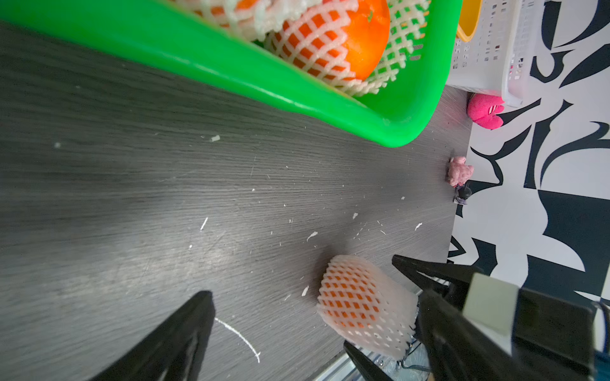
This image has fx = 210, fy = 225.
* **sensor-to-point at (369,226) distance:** 0.309 m.
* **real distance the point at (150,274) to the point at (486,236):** 0.816 m.
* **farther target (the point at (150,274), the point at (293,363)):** The point at (293,363).
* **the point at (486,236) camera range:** 0.642 m.
